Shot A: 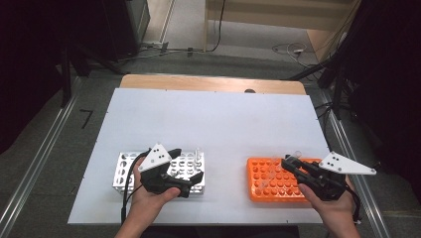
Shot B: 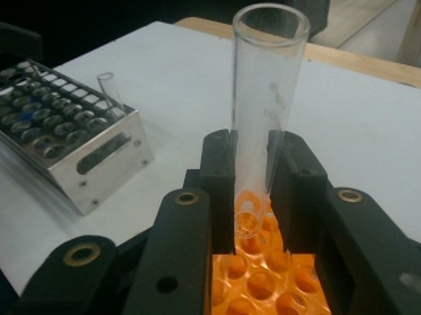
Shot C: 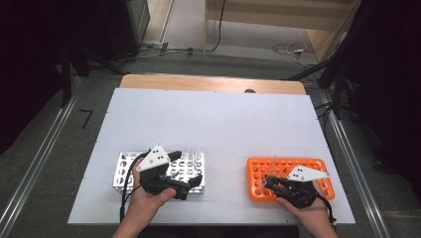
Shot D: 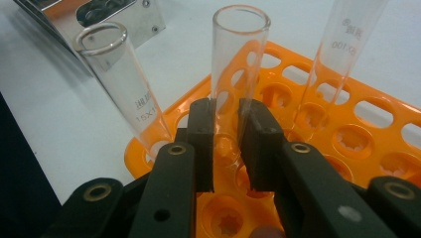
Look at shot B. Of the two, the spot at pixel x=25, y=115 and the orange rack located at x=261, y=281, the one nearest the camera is the orange rack located at x=261, y=281.
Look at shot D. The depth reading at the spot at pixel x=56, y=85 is 22.5 centimeters.
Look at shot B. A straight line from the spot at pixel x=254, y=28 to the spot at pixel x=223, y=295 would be 16.7 centimeters long.
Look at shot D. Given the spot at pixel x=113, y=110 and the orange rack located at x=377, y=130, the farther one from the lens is the spot at pixel x=113, y=110.
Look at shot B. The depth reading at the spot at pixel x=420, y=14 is 125.2 centimeters.
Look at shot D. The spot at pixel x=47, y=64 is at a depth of 24.5 centimeters.
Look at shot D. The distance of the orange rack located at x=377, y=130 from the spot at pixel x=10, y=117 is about 29.8 centimeters.
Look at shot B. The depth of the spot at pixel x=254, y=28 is 7.3 centimeters.
